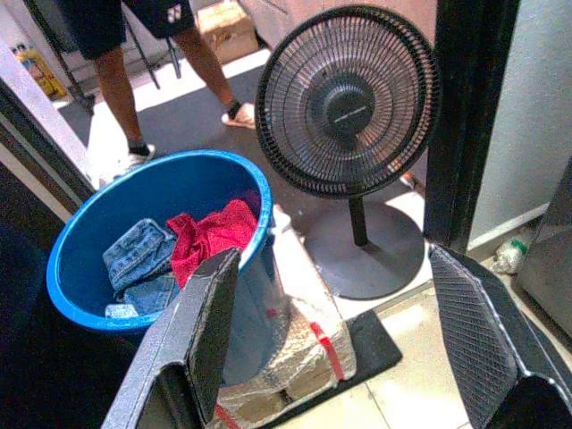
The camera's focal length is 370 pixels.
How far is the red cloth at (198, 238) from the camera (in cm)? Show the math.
Actual size ≈ 14.6 cm
Edges: (171, 256), (249, 208)
Apparent size = √((249 − 171)² + (256 − 208)²) = 92 px
Depth = focal length × actual size / apparent size = 370 × 14.6 / 92 = 58.7 cm
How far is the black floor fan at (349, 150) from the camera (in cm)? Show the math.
Actual size ≈ 30.4 cm
Edges: (260, 141), (416, 158)
Apparent size = √((416 − 260)² + (158 − 141)²) = 157 px
Depth = focal length × actual size / apparent size = 370 × 30.4 / 157 = 71.6 cm
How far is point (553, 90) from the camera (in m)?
0.64
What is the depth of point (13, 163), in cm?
108.2
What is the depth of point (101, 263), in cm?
57.0
